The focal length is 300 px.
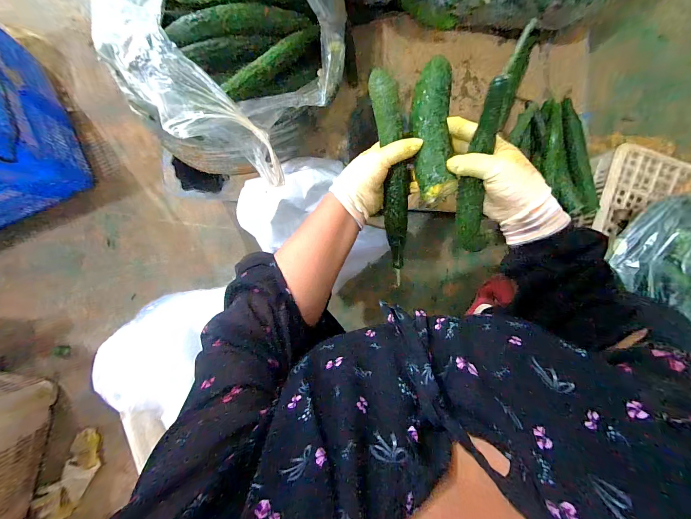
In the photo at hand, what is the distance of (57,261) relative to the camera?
854mm

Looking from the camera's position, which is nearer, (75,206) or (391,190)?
(391,190)

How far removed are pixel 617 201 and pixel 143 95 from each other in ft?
3.25

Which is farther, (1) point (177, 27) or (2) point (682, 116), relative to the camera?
(2) point (682, 116)

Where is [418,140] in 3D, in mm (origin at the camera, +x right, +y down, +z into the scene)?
(91, -147, 369)

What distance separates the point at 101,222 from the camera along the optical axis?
810 millimetres

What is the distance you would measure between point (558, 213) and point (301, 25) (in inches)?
18.99

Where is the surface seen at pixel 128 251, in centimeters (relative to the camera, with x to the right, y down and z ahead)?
(-59.3, -2.1, 81.6)

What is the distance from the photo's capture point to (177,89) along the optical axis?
1.358ft

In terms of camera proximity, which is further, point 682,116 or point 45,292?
point 682,116

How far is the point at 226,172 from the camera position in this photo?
652 millimetres

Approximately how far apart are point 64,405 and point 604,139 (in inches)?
67.03

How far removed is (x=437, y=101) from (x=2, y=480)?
44.81 inches

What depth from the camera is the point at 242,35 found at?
1.544 feet

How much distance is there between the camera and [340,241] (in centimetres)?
35.7

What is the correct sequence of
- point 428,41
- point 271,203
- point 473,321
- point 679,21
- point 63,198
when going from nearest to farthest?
point 473,321
point 271,203
point 428,41
point 63,198
point 679,21

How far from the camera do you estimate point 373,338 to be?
28.5cm

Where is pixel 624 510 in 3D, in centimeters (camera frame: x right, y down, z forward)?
(14.1, 12.7, 15.0)

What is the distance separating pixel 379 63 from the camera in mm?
709

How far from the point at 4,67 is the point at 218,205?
502 mm

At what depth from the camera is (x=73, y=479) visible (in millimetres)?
765

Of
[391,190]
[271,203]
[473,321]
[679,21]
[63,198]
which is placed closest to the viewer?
[473,321]

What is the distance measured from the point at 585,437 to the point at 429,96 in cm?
38.9
